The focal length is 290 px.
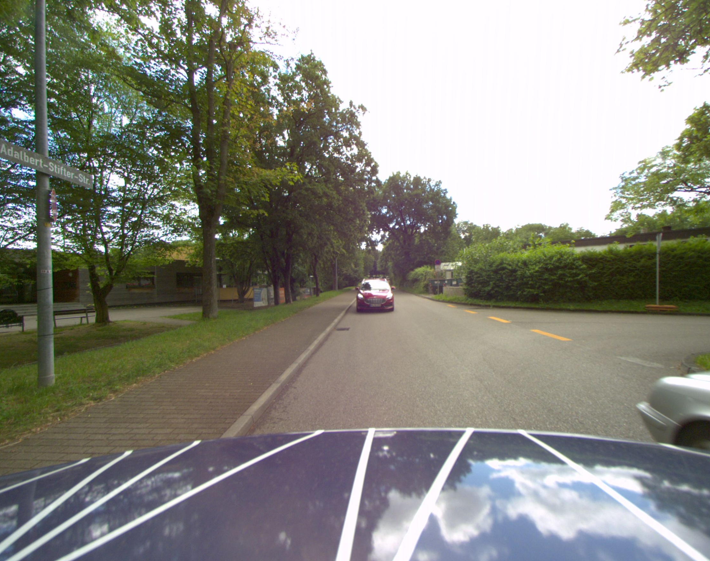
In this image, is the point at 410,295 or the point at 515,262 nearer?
the point at 515,262

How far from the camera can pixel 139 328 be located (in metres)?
15.4

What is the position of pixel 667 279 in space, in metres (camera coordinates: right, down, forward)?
(12.79, -0.04, 11.09)

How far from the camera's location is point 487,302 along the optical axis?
15737mm

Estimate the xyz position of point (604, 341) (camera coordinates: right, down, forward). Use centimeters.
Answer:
(628, 152, 690)

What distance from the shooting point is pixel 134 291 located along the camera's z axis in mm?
24576

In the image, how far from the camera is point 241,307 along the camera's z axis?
2743 cm

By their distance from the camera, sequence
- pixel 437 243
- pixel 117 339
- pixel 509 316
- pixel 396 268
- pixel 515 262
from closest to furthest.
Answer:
pixel 509 316, pixel 117 339, pixel 515 262, pixel 437 243, pixel 396 268

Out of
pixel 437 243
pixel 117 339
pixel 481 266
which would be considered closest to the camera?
pixel 117 339

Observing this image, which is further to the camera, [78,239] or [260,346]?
[78,239]

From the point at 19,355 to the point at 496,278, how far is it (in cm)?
1956

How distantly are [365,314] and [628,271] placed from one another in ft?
38.0

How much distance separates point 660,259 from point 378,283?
12.0 m

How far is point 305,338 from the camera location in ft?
26.6

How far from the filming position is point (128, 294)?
79.4 feet

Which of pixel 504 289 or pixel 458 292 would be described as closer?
pixel 504 289

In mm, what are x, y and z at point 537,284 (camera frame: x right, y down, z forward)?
(8845, 173, 13470)

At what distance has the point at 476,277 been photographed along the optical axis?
16.4m

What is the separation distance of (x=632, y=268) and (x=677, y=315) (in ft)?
7.76

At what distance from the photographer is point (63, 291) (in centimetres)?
2254

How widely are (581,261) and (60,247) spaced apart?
23.3m

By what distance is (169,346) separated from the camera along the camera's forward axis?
6709 millimetres

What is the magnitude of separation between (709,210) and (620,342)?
19.9 metres
